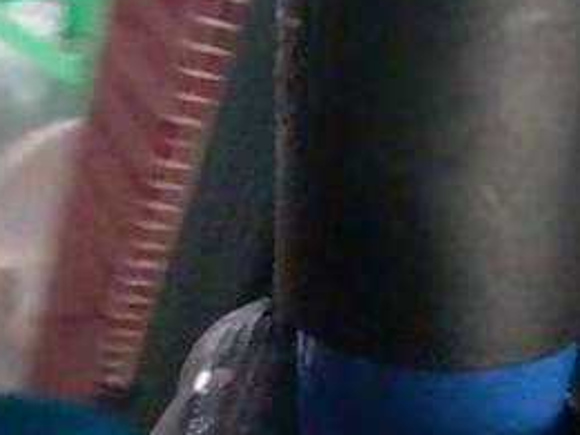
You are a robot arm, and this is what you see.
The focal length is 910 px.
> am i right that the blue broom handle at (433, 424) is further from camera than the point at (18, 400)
No
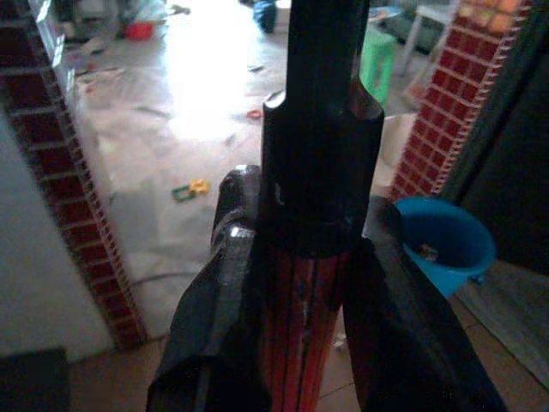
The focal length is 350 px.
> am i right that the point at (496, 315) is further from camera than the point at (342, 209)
Yes
